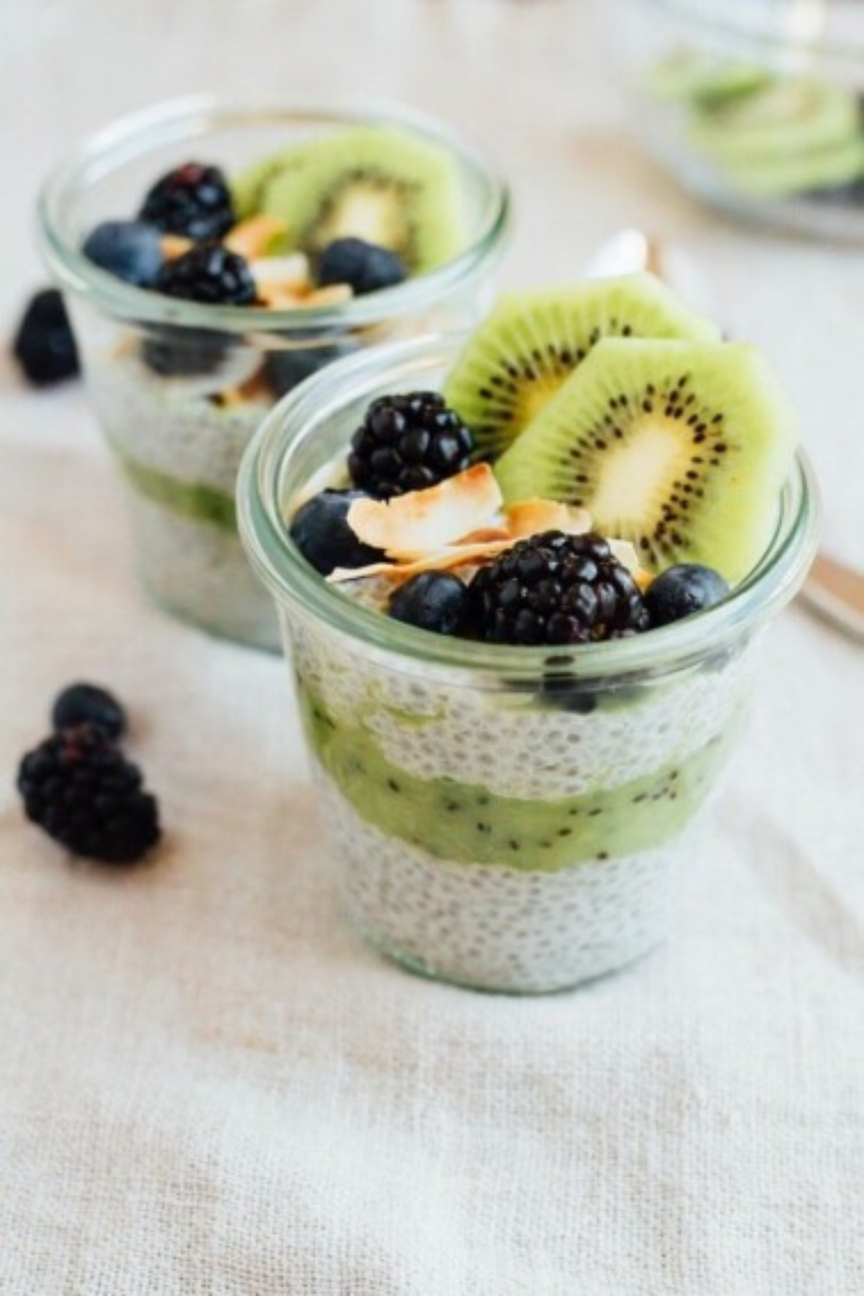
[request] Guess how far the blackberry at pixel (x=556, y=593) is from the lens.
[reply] 370 millimeters
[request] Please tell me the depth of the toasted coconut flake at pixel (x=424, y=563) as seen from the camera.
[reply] 391 millimeters
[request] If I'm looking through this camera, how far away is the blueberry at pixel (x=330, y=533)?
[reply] 398 millimeters
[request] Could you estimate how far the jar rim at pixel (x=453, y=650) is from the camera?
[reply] 372 millimeters
